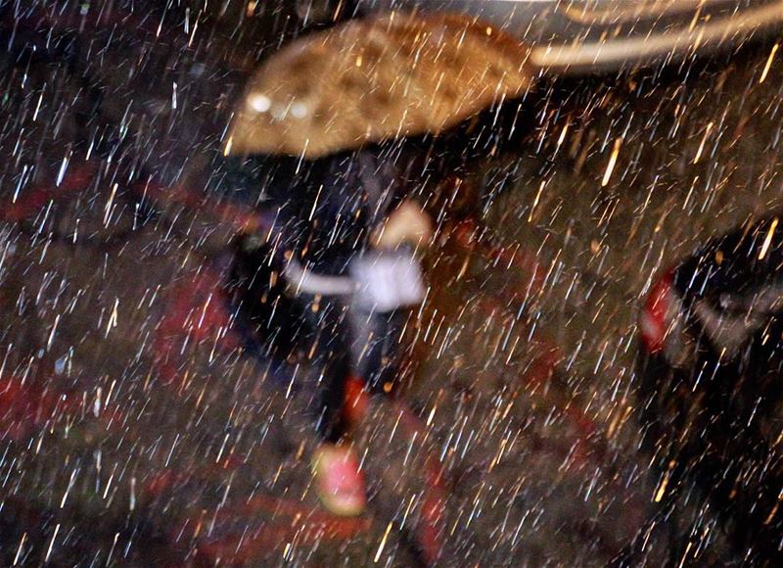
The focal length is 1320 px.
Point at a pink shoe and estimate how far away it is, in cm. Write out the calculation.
Location: (339, 480)
Edges: (325, 444), (351, 515)
Span in the image = √((351 − 325)² + (515 − 444)²) = 76 px
Physical span ≈ 22.5 cm
Depth = focal length × physical span / span in the image = 1320 × 22.5 / 76 = 390.8 cm
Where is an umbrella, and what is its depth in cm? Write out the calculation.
Location: (376, 82)
Edges: (232, 120), (529, 50)
Span in the image = √((529 − 232)² + (120 − 50)²) = 305 px
Physical span ≈ 97.5 cm
Depth = focal length × physical span / span in the image = 1320 × 97.5 / 305 = 422.0 cm
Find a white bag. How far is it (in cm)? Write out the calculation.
Location: (387, 280)
Edges: (354, 281), (423, 278)
Span in the image = √((423 − 354)² + (281 − 278)²) = 69 px
Physical span ≈ 22.6 cm
Depth = focal length × physical span / span in the image = 1320 × 22.6 / 69 = 432.3 cm
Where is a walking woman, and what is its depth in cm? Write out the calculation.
Location: (344, 285)
Edges: (341, 153), (346, 514)
Span in the image = √((346 − 341)² + (514 − 153)²) = 361 px
Physical span ≈ 119.8 cm
Depth = focal length × physical span / span in the image = 1320 × 119.8 / 361 = 438.0 cm
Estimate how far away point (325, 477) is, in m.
3.907
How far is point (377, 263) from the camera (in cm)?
432.4
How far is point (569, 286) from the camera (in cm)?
441.7
